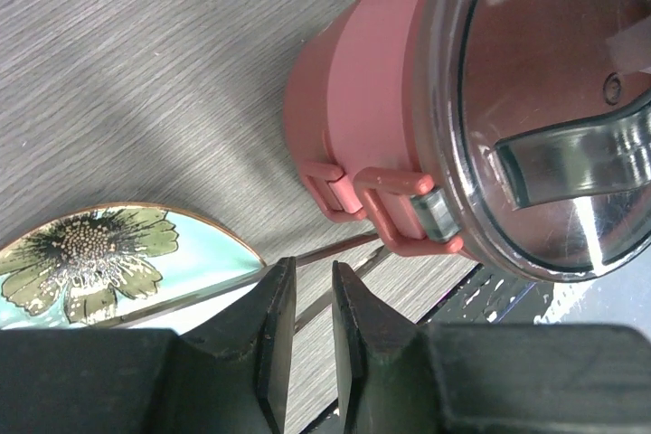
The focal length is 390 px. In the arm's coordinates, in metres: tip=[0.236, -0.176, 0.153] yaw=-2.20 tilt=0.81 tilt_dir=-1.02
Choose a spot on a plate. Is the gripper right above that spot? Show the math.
Plate: at (120, 257)
Where the gripper would land: (241, 220)
Gap right in the image ≈ -0.079 m
Gap up in the image ≈ -0.019 m
Image right, in the arm's axes = (cos(yaw), sin(yaw)) = (cos(-2.20), sin(-2.20)) = (-0.589, -0.808)
Image up, in the arm's axes = (-sin(yaw), cos(yaw)) = (0.808, -0.589)
Move = gap right · image right + gap up · image up = -0.079 · (-0.589, -0.808) + (-0.019) · (0.808, -0.589) = (0.031, 0.075) m
New position = tip + move = (0.236, -0.176) + (0.031, 0.075) = (0.267, -0.101) m
Length of the move = √(0.031² + 0.075²) = 0.081 m
Lined up (within 0.02 m)? 0.081 ≥ 0.02, so no
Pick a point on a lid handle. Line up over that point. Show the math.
Lid handle: at (602, 154)
Where the gripper would land: (241, 220)
Gap right in the image ≈ 0.057 m
Gap up in the image ≈ 0.040 m
Image right, in the arm's axes = (cos(yaw), sin(yaw)) = (cos(-2.20), sin(-2.20)) = (-0.589, -0.808)
Image up, in the arm's axes = (-sin(yaw), cos(yaw)) = (0.808, -0.589)
Move = gap right · image right + gap up · image up = 0.057 · (-0.589, -0.808) + 0.040 · (0.808, -0.589) = (-0.001, -0.070) m
New position = tip + move = (0.236, -0.176) + (-0.001, -0.070) = (0.235, -0.246) m
Length of the move = √((-0.001)² + (-0.070)²) = 0.070 m
Lined up already (within 0.02 m)? 0.070 ≥ 0.02, so no
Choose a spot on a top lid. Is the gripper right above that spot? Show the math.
Top lid: at (565, 80)
Where the gripper would land: (241, 220)
Gap right in the image ≈ 0.070 m
Gap up in the image ≈ 0.065 m
Image right, in the arm's axes = (cos(yaw), sin(yaw)) = (cos(-2.20), sin(-2.20)) = (-0.589, -0.808)
Image up, in the arm's axes = (-sin(yaw), cos(yaw)) = (0.808, -0.589)
Move = gap right · image right + gap up · image up = 0.070 · (-0.589, -0.808) + 0.065 · (0.808, -0.589) = (0.011, -0.095) m
New position = tip + move = (0.236, -0.176) + (0.011, -0.095) = (0.247, -0.271) m
Length of the move = √(0.011² + (-0.095)²) = 0.096 m
Lined up (within 0.02 m)? 0.096 ≥ 0.02, so no
